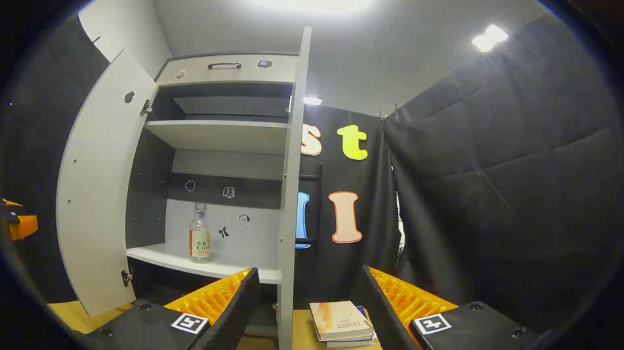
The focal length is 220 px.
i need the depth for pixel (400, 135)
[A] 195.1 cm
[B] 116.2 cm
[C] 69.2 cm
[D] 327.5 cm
[B]
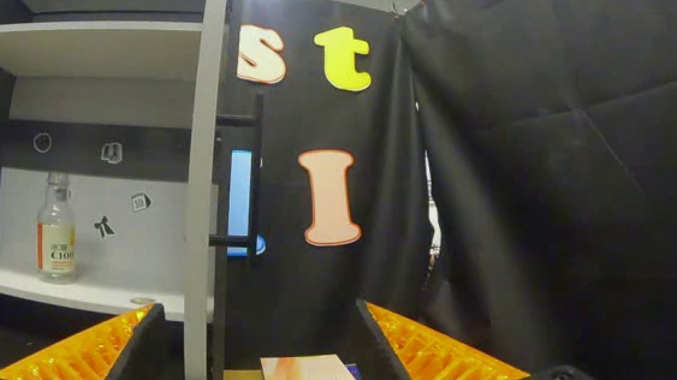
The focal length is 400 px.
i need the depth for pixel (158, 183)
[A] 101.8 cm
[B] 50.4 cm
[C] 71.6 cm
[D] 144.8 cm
[C]
